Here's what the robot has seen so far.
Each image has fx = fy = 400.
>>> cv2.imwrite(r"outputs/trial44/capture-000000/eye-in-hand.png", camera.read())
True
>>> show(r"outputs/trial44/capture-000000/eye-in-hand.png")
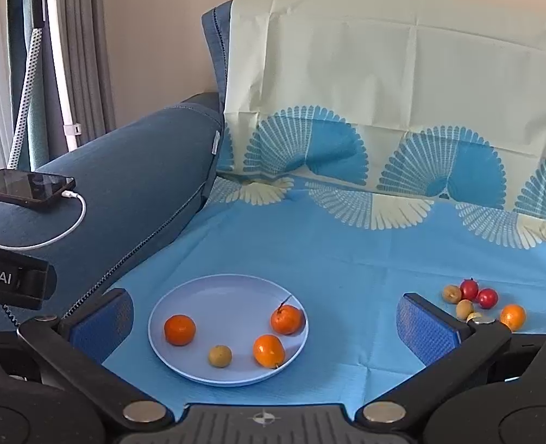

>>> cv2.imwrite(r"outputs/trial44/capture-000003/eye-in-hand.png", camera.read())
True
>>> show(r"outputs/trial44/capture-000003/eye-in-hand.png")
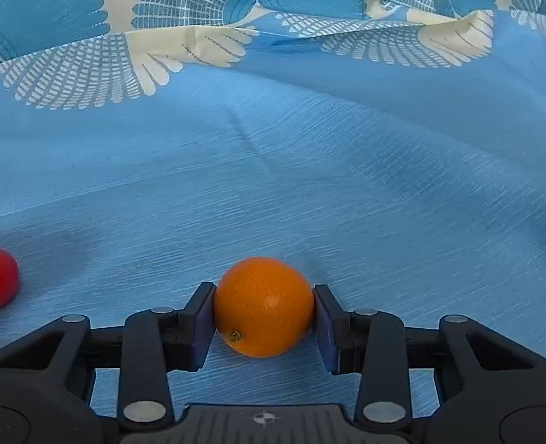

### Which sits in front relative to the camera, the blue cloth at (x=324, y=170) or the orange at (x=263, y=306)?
the orange

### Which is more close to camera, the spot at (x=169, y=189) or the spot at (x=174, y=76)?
the spot at (x=169, y=189)

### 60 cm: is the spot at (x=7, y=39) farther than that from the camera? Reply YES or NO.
NO

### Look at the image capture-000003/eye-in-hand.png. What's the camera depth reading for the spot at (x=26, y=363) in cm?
7.3 cm

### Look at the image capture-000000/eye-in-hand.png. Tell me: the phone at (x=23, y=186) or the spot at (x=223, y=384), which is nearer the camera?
the spot at (x=223, y=384)

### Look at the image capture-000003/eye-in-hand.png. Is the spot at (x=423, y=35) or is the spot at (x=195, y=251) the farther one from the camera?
the spot at (x=423, y=35)

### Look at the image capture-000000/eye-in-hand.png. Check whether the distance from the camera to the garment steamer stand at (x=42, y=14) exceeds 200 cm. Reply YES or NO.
NO

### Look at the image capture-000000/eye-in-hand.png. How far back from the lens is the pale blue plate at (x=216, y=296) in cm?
55.9 cm

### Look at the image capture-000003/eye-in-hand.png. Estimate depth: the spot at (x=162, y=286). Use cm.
17.1 cm

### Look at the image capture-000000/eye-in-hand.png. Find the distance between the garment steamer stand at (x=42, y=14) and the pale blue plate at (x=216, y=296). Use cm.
75.0 cm

